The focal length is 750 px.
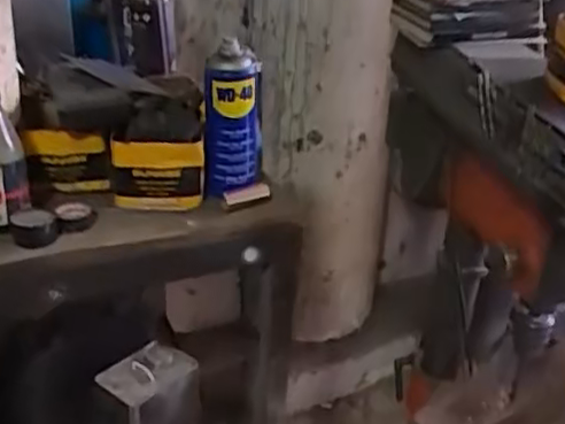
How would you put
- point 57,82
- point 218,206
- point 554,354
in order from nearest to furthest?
1. point 218,206
2. point 57,82
3. point 554,354

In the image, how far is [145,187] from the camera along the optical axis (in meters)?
0.95

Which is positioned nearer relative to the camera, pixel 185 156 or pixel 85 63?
pixel 185 156

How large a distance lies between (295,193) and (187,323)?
1.621 feet

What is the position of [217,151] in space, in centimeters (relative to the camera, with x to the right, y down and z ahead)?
(-8.3, -7.7, 95.2)

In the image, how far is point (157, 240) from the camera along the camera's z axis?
0.90m

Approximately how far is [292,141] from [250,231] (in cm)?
96.0

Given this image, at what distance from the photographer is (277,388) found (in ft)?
3.94

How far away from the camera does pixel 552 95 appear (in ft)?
3.52

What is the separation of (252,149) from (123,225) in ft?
0.63

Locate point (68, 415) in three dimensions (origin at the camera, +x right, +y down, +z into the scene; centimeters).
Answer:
(-37.4, 35.5, 128.1)

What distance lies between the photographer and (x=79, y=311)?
145.2 cm

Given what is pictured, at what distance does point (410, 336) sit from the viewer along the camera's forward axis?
91.39 inches

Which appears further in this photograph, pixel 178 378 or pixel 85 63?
pixel 178 378

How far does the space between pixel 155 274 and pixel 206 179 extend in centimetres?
14.1

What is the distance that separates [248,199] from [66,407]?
0.57 m

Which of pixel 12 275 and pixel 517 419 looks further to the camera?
pixel 517 419

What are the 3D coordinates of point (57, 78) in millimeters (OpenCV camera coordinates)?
(-327, -194, 1085)

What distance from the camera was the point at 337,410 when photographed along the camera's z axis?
2.12 metres

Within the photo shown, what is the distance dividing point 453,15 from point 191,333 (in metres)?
1.29

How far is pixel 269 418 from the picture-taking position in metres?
1.16

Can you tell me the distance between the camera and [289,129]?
189.1cm

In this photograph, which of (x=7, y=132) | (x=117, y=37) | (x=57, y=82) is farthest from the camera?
(x=117, y=37)
